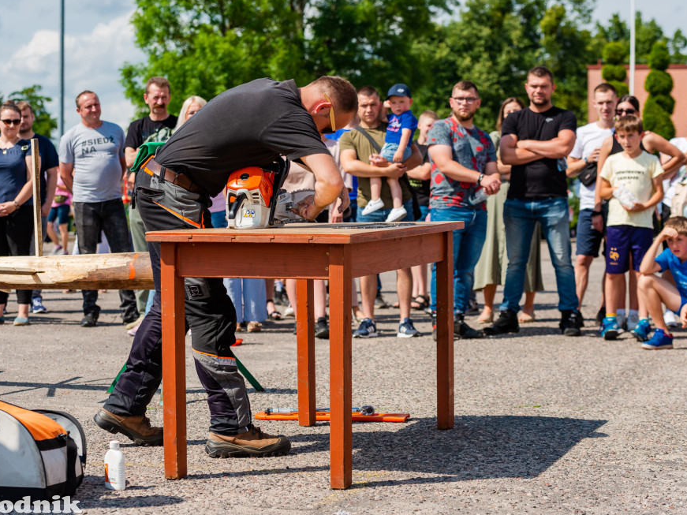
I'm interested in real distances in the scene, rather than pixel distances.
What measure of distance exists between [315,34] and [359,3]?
2.39 metres

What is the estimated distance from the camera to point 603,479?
4067 millimetres

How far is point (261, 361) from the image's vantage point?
23.1ft

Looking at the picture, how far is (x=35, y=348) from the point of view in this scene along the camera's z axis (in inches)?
299

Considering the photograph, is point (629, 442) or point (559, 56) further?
point (559, 56)

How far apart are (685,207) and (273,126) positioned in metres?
5.97

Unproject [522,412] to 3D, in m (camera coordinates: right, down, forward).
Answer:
(1.02, 0.89, 5.36)

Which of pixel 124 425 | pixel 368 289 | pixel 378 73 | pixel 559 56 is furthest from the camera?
pixel 559 56

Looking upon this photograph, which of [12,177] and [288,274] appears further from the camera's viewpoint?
[12,177]

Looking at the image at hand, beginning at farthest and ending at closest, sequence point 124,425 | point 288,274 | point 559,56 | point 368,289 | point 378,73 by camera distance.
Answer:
point 559,56
point 378,73
point 368,289
point 124,425
point 288,274

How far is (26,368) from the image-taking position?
6678 mm

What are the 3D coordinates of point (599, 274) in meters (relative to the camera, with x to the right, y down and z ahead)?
(3.82, 0.26, 13.99)

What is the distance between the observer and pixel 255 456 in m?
4.47

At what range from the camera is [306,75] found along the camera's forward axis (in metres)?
37.6

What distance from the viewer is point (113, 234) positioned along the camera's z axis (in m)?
9.17

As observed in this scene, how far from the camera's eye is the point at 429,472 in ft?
13.8

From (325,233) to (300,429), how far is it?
1660mm

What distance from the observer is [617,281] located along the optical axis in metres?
8.33

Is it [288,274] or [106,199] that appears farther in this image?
[106,199]

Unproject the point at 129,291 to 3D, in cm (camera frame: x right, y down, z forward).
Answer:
(-215, 34, 947)

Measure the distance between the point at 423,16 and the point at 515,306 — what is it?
33111mm

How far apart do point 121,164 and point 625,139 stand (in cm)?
477

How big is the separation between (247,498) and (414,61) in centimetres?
3750
